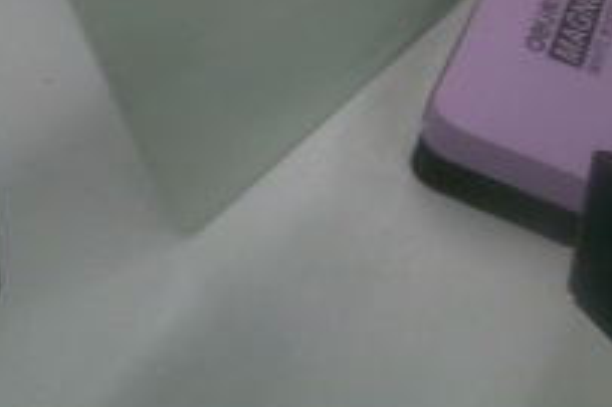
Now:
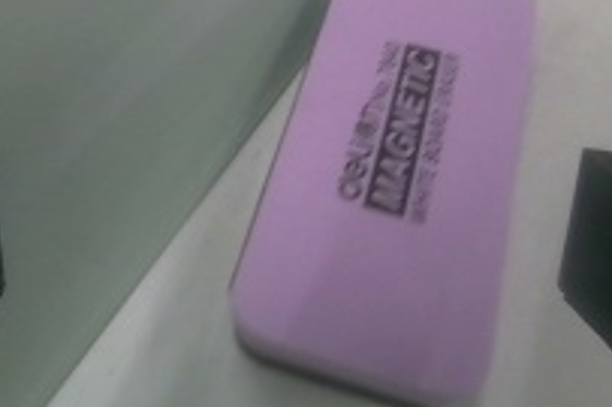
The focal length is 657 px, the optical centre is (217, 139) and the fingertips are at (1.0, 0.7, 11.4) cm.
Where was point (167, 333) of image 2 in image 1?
[351, 154]
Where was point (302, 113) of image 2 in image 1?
out of view
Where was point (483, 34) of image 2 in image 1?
out of view
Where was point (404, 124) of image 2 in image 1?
[582, 8]
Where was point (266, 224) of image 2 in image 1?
[464, 58]
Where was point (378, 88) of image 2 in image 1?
out of view
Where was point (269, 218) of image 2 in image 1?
[466, 55]
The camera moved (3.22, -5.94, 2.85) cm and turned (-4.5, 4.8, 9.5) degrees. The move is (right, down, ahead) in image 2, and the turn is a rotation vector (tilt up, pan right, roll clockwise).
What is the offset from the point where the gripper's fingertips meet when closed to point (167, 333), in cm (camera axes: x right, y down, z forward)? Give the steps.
Same point in image 1: (351, 154)
Lens distortion: small
With the camera's turn undone = (351, 154) rotated by (4.5, -4.8, -9.5) degrees = (291, 85)
Shift in y = 85 - 333 = -248 px
Pixels from centre = 85 - 139 = -54 px
Depth = (focal length * move down - pixels from centre * move ahead) / shift = (657 * (-5.94) - (-54) * 2.85) / (-248) = (-3902.58 - (-153.9)) / (-248) = -3748.68 / (-248) = 15.1 cm
Right of the camera = (x - centre x) * depth / focal length = (167 - 217) * 15.1 / 657 = -1.1 cm
Down from the camera = (y - centre y) * depth / focal length = (333 - 139) * 15.1 / 657 = 4.5 cm
Offset = (right, down, depth) - fingertips = (-1.1, 4.5, 15.1) - (1.0, 0.7, 11.4) = (-2.1, 3.8, 3.7) cm
Would the fingertips close on that exact spot? no
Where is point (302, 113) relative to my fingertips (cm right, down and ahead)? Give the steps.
Same point in image 1: out of view, so can't triangulate
Estimated depth ≈ 15.1 cm
Right of the camera = (x - centre x) * depth / focal length = (302 - 217) * 15.1 / 657 = 2.0 cm
Down from the camera = (y - centre y) * depth / focal length = (113 - 139) * 15.1 / 657 = -0.6 cm
Offset = (right, down, depth) - fingertips = (2.0, -0.6, 15.1) - (1.0, 0.7, 11.4) = (1.0, -1.3, 3.7) cm
Would the fingertips close on that exact spot? no
